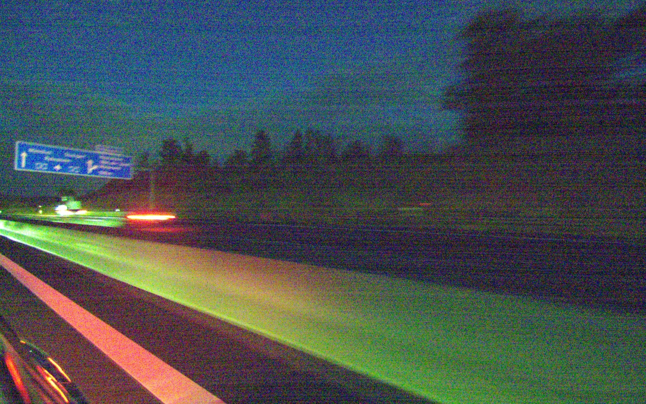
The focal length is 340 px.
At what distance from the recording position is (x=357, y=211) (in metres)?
29.5

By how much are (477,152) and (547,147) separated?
19.8 ft

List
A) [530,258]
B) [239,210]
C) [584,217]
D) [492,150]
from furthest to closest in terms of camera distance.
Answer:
[239,210] > [492,150] > [584,217] > [530,258]

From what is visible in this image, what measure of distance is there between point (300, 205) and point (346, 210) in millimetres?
6583

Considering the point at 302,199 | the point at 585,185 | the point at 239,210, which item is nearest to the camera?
the point at 585,185

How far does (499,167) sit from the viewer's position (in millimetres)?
26667

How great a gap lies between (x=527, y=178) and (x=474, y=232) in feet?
34.0

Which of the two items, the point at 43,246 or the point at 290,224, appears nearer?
the point at 43,246

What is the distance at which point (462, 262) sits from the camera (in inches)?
345

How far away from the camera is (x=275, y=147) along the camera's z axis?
244ft

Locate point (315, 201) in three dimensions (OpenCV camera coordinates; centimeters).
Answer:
(-25, 7, 3458)

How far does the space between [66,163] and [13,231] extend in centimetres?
3580

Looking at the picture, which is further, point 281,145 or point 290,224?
point 281,145

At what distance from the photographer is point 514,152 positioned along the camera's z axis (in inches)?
1105

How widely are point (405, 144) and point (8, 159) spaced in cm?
5454

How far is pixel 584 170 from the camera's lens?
73.9 feet

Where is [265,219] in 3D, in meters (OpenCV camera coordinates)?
(-5.17, 1.74, 32.85)

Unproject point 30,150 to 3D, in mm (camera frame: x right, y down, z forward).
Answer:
(-36529, -6244, 42706)

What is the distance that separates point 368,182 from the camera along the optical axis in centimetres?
3358

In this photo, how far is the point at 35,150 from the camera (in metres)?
43.1

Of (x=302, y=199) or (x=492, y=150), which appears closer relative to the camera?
(x=492, y=150)

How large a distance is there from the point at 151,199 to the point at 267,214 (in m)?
32.0

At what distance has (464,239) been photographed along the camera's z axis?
14.0 meters
